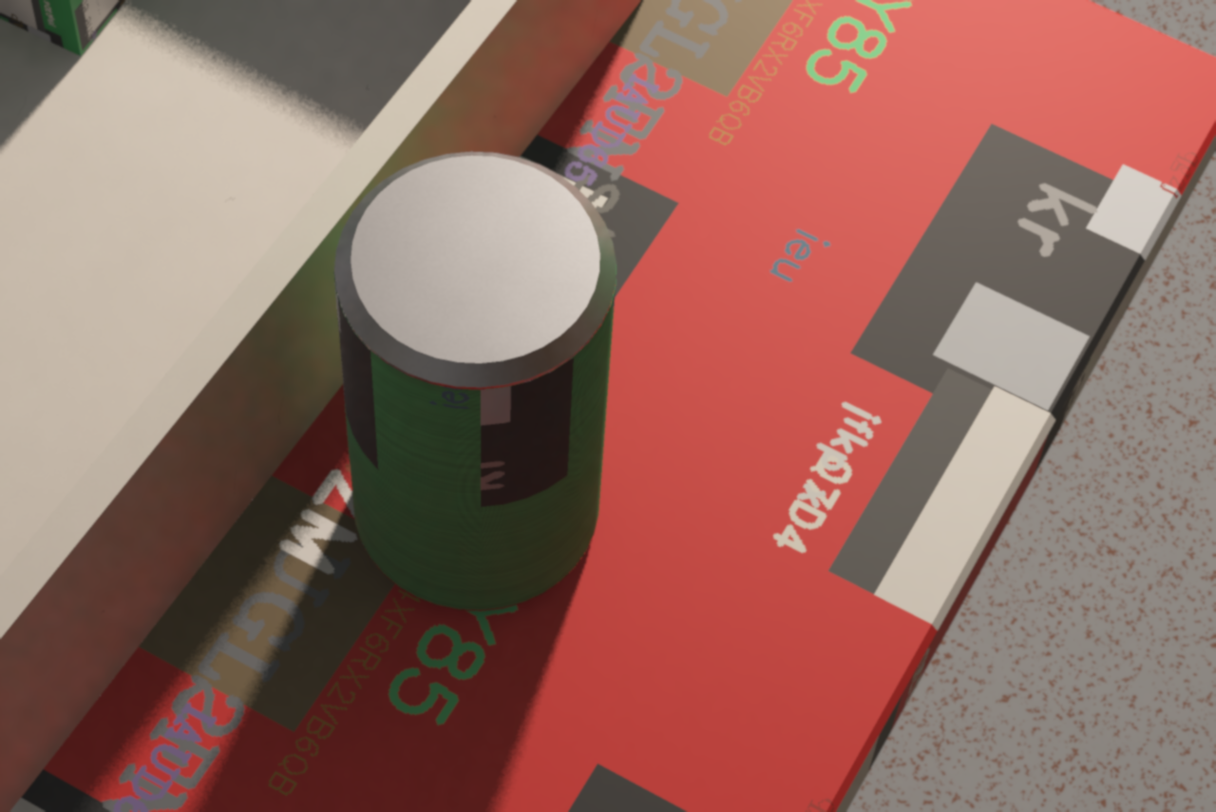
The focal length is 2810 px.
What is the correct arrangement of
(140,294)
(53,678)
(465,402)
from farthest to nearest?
(140,294) → (53,678) → (465,402)

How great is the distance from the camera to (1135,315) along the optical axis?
1632mm

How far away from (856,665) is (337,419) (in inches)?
6.18

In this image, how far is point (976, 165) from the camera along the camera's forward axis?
2.702 ft

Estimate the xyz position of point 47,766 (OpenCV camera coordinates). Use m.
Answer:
(-0.143, 0.092, 0.716)

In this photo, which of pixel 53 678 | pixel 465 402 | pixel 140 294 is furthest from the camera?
pixel 140 294

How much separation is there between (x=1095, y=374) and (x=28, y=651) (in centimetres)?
103.2

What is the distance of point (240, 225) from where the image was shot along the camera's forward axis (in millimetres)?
799

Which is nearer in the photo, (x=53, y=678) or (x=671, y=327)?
(x=53, y=678)

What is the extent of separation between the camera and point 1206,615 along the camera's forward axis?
1.533m

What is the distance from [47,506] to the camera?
2.463ft

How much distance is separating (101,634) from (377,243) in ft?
0.430

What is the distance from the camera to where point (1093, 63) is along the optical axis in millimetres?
845

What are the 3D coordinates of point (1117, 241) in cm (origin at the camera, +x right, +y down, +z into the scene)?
(14.7, -4.8, 81.2)

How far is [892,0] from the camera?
85.4 cm

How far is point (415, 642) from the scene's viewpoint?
0.738m

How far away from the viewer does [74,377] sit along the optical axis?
772 mm

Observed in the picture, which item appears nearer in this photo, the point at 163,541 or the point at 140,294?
the point at 163,541

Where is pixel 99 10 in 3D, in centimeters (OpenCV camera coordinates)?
(-14.9, -11.6, 82.5)

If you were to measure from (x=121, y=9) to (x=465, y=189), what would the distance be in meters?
0.217

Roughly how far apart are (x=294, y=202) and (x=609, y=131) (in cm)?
9.5

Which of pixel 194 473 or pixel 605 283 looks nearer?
pixel 605 283

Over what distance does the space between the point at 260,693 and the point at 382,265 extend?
137mm
